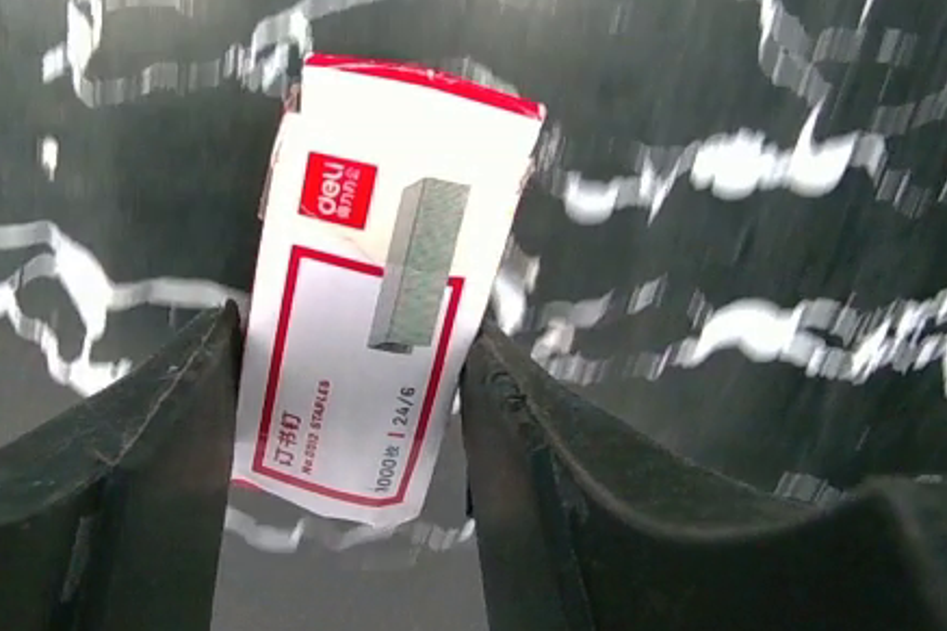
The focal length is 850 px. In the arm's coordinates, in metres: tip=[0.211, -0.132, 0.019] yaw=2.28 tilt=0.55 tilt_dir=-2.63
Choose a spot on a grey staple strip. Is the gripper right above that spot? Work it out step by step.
Grey staple strip: at (425, 235)
Going straight down, the gripper lands at: (348, 336)
Gap right in the image ≈ 0.010 m
Gap up in the image ≈ 0.026 m
Image right, in the arm's axes = (cos(yaw), sin(yaw)) = (cos(2.28), sin(2.28)) = (-0.651, 0.759)
Image up, in the arm's axes = (-sin(yaw), cos(yaw)) = (-0.759, -0.651)
Move = gap right × image right + gap up × image up = 0.010 × (-0.651, 0.759) + 0.026 × (-0.759, -0.651) = (-0.026, -0.009) m
New position = tip + move = (0.211, -0.132) + (-0.026, -0.009) = (0.185, -0.141) m
Distance to move = √((-0.026)² + (-0.009)²) = 0.028 m
Lined up (within 0.02 m)? 0.028 ≥ 0.02, so no
